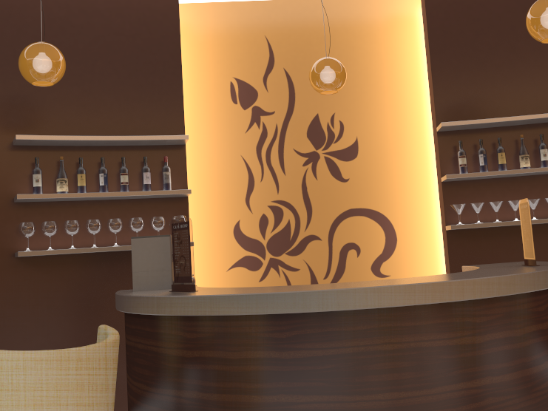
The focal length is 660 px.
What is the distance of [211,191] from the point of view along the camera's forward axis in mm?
6341

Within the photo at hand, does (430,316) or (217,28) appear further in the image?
(217,28)

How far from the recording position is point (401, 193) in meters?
6.43

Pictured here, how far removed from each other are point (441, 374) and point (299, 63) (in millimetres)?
4062

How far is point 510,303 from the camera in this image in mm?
3317

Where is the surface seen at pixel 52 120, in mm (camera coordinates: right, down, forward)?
(-1769, -685, 5258)

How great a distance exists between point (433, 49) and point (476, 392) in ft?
11.5

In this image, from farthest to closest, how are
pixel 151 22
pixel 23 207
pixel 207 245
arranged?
pixel 207 245
pixel 151 22
pixel 23 207

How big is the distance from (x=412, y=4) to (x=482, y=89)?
143cm

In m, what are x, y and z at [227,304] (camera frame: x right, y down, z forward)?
(-0.22, 0.47, 3.19)

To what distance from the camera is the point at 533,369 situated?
3.37 metres

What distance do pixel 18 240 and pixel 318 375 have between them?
9.79 feet

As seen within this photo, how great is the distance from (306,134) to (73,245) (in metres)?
2.46

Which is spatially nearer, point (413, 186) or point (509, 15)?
point (509, 15)

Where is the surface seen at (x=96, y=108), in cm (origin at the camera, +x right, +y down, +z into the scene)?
(-146, -80, 539)

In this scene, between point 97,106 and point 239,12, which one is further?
point 239,12

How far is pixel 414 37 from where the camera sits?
656 centimetres

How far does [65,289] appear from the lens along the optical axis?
17.0 feet

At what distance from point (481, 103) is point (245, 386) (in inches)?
143

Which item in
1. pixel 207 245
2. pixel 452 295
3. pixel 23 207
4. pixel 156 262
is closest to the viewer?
pixel 452 295

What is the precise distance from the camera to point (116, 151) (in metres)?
5.42

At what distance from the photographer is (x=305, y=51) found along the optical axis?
6488 millimetres

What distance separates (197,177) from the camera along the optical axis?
6.34 metres
